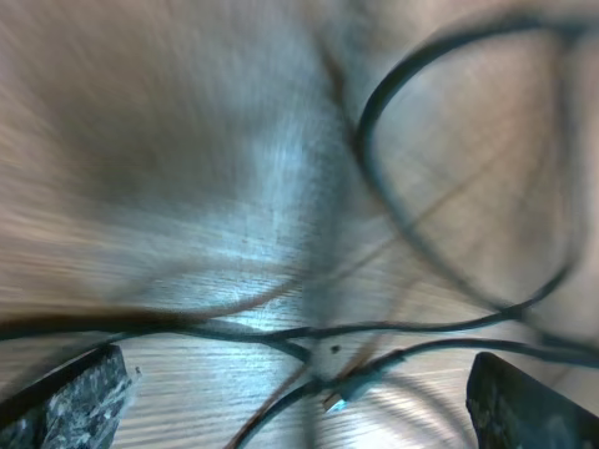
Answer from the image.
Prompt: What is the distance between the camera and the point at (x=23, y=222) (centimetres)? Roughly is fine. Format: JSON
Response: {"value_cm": 8}

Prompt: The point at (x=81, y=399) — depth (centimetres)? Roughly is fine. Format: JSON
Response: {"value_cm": 8}

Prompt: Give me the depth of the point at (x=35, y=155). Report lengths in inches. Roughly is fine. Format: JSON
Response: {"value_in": 3}

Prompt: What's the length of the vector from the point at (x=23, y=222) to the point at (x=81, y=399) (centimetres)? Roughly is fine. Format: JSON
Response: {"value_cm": 4}

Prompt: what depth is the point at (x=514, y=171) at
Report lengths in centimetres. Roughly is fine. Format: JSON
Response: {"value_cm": 17}

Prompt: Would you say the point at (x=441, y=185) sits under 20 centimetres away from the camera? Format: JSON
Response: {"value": true}

